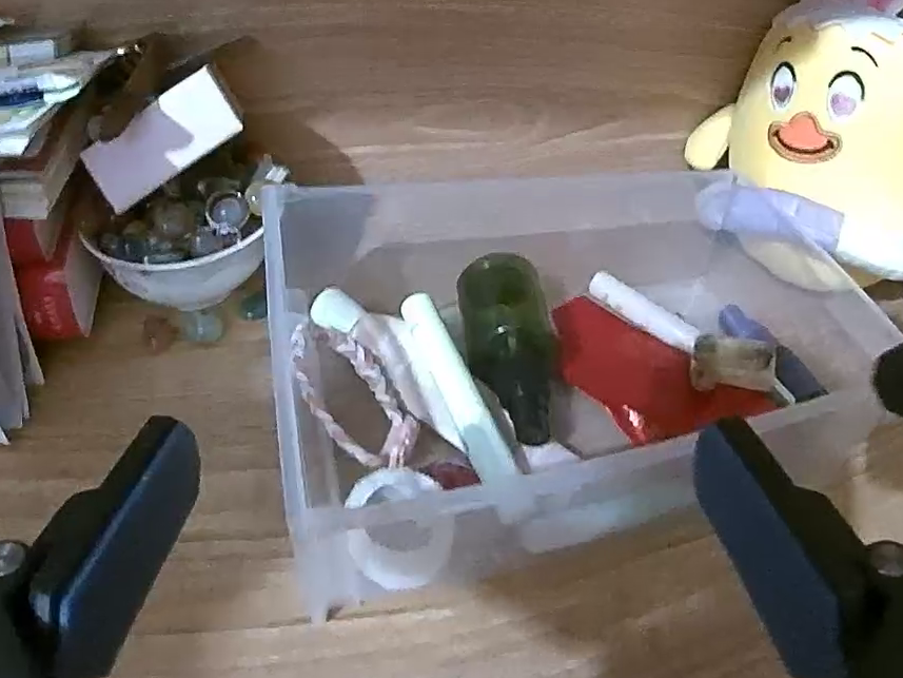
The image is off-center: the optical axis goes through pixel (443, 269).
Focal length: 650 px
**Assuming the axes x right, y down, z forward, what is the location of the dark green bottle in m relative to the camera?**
(0.024, 0.026, 0.280)

